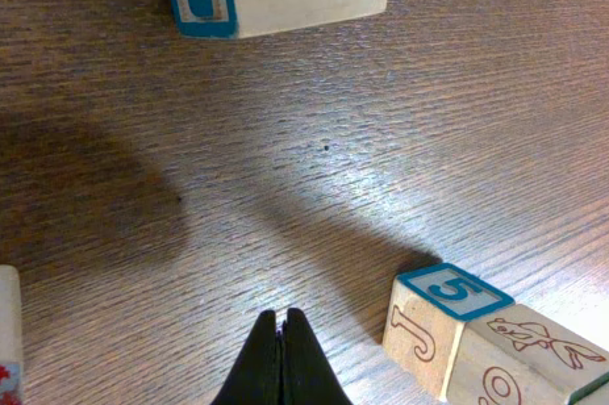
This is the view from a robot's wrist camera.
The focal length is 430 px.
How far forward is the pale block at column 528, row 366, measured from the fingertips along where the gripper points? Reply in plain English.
Approx. 0.8cm.
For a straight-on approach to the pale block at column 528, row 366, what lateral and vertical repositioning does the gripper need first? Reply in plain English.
6.5cm right and 2.1cm down, then it's aligned.
